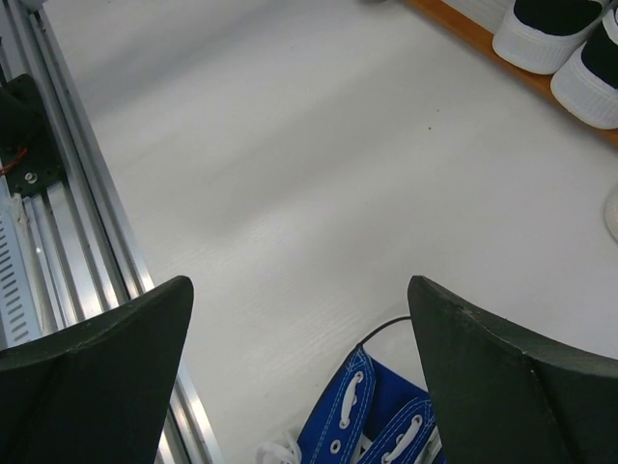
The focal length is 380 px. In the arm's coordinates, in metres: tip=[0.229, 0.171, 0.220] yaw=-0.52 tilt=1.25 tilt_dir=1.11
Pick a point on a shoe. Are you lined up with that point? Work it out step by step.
Shoe: at (539, 33)
Spot straight below the gripper: (338, 341)
Gap right in the picture ≈ 0.190 m
Gap up in the picture ≈ 0.252 m
Picture right, in the arm's axes = (cos(yaw), sin(yaw)) = (cos(-0.52), sin(-0.52)) = (0.868, -0.497)
Picture up, in the arm's axes = (-sin(yaw), cos(yaw)) = (0.497, 0.868)
Move = gap right × picture right + gap up × picture up = 0.190 × (0.868, -0.497) + 0.252 × (0.497, 0.868) = (0.290, 0.124) m
Target = tip + move = (0.229, 0.171) + (0.290, 0.124) = (0.519, 0.295) m
Length of the move = √(0.290² + 0.124²) = 0.315 m
Lined up (within 0.02 m)? 0.315 ≥ 0.02, so no
